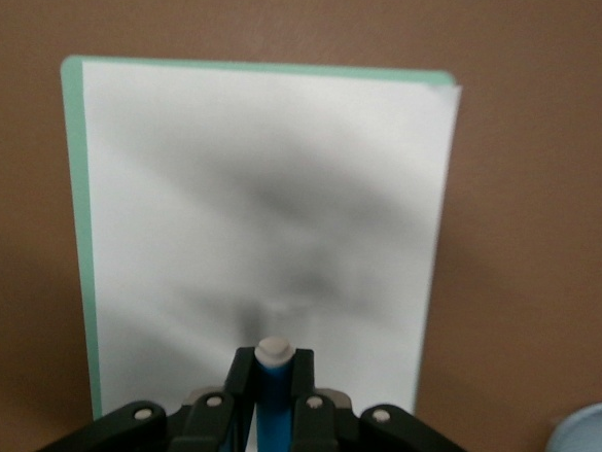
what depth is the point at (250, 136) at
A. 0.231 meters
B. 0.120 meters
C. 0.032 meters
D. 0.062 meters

A

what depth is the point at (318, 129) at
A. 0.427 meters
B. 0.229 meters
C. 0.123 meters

B

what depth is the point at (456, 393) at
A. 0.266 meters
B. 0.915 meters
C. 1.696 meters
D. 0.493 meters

A

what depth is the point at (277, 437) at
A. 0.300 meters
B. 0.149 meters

B

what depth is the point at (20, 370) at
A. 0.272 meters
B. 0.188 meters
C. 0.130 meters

A

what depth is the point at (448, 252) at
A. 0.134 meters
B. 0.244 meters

B

